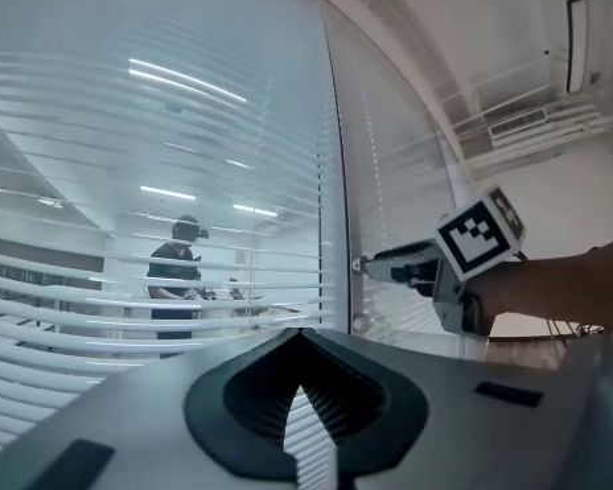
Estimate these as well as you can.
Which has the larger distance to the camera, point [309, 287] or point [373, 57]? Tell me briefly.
Point [373, 57], I'd say.

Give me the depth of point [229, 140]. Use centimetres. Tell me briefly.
About 22.0 centimetres from the camera.

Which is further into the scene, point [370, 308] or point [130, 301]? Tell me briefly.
Point [370, 308] is the farther one.

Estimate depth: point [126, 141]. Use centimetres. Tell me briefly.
I'd estimate 14.4 centimetres.

